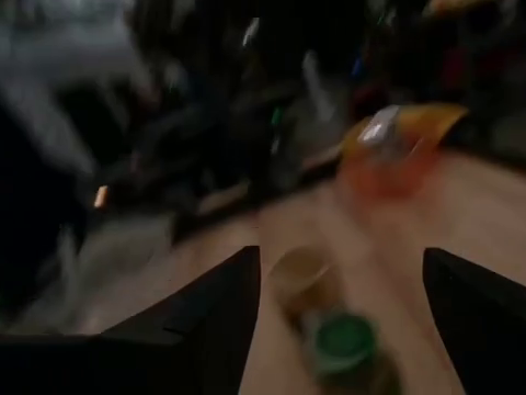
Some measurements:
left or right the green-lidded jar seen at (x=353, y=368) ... right
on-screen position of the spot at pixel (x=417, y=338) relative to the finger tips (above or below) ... below
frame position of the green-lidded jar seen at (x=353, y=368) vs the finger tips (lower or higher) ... lower
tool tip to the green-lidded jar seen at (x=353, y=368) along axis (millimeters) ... 95
